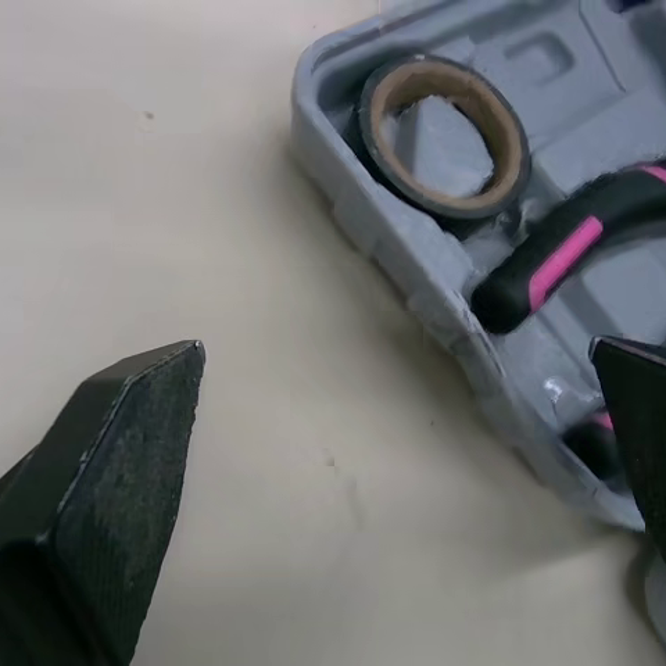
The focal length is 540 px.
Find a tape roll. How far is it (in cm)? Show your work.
Pixel: (411, 79)
Opposite edges: (397, 59), (490, 218)
Apparent size = sqrt((490 - 397)^2 + (218 - 59)^2) = 184 px
Actual size ≈ 4.0 cm
Distance = focal length * actual size / apparent size = 540 * 4.0 / 184 = 11.7 cm
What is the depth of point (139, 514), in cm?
7.0
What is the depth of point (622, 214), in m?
0.120
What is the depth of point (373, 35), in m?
0.118
